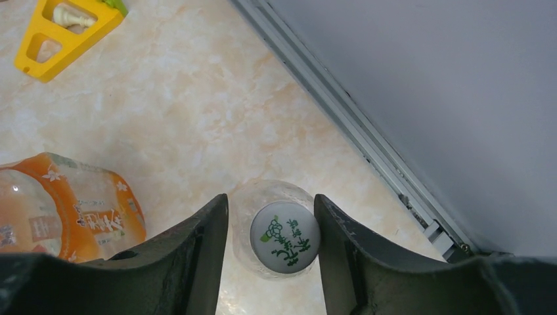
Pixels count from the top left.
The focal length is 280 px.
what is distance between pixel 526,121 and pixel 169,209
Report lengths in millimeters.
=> About 361 millimeters
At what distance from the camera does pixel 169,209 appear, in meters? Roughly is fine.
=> About 0.34 meters
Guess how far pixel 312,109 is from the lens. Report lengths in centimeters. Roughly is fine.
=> About 38 centimeters
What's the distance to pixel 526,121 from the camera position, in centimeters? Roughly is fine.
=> About 23 centimeters
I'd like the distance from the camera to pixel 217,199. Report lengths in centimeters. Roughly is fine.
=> About 13 centimeters
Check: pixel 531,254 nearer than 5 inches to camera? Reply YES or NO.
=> NO
